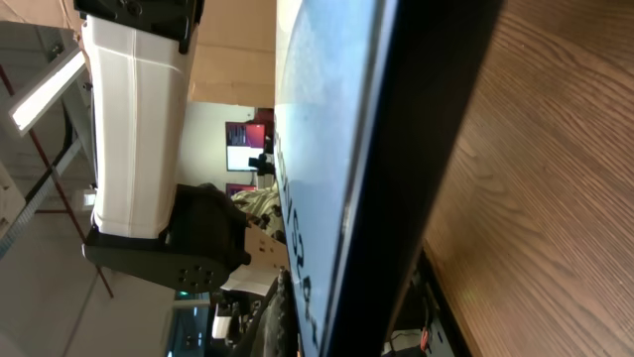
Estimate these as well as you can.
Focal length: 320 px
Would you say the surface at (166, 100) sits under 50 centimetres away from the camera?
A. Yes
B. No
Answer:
A
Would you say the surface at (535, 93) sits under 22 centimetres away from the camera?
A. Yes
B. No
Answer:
B
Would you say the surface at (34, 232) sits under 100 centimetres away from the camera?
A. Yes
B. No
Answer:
B
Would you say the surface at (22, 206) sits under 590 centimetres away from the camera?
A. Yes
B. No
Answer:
A
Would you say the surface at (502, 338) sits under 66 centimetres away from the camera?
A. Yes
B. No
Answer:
A
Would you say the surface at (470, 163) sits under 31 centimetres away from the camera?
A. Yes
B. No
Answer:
B
